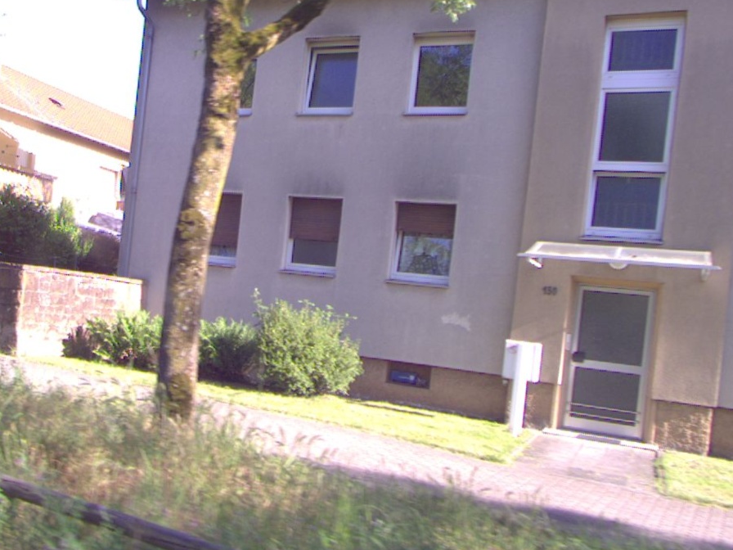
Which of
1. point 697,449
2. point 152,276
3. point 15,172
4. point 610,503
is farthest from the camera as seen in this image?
point 15,172

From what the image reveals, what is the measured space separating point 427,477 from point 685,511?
2.35 metres

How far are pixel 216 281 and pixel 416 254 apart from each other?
12.3 ft

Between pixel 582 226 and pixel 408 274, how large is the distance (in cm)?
291

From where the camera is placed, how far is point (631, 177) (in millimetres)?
12894

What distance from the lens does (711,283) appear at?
12.1m

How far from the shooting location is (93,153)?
35.7m

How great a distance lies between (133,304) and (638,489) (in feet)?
31.8

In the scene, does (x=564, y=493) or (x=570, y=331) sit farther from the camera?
(x=570, y=331)

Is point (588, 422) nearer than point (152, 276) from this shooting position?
Yes

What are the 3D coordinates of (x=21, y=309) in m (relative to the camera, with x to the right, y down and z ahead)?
(-5.46, 0.52, 12.19)

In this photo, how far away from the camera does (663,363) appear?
40.1 feet

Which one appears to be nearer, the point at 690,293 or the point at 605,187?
the point at 690,293

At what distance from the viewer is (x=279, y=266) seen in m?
14.6

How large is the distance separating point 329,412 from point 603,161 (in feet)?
18.7

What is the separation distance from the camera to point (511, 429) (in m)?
11.1

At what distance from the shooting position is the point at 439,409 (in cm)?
1347

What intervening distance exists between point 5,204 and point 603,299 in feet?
64.3

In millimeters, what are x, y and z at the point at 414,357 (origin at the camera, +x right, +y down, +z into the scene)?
(757, 1325, 13598)

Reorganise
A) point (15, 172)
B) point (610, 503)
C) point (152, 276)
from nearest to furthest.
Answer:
point (610, 503) → point (152, 276) → point (15, 172)

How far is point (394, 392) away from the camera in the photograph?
13.7 metres

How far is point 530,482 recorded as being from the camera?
8239 millimetres

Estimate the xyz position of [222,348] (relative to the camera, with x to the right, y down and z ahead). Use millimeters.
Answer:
(-2271, 1109, 12506)
